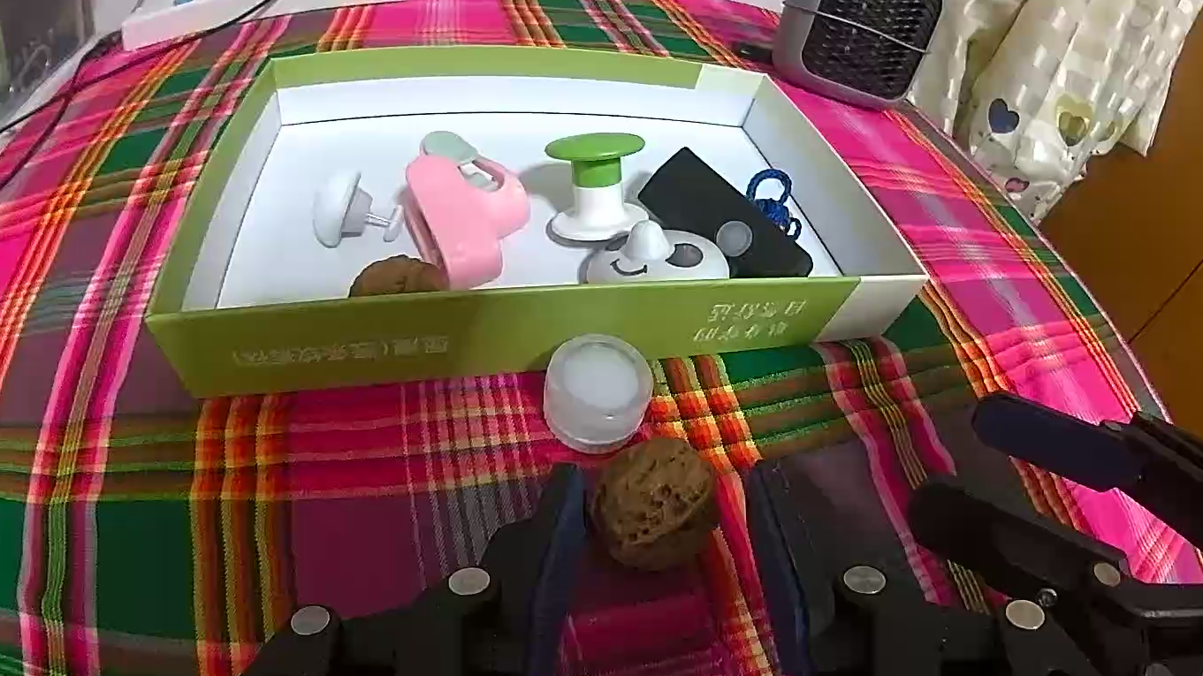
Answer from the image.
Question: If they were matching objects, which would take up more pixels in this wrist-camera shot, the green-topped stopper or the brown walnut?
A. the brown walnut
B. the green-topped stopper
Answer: A.

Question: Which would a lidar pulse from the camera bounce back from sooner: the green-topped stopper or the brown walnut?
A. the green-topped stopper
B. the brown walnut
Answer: B.

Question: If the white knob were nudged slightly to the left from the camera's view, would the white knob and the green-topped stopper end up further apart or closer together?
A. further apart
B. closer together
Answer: A.

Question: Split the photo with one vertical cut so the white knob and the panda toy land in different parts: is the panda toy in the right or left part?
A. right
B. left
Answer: A.

